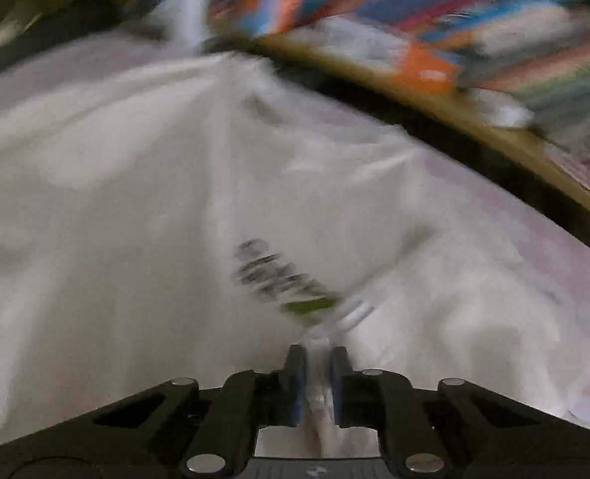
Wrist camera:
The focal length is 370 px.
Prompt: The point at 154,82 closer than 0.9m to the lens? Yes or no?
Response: yes

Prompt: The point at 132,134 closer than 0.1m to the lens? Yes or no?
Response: no

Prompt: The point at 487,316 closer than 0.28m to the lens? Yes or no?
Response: yes

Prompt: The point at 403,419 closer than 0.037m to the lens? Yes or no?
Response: no

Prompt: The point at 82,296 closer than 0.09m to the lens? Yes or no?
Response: no

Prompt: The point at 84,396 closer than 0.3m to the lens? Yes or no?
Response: yes

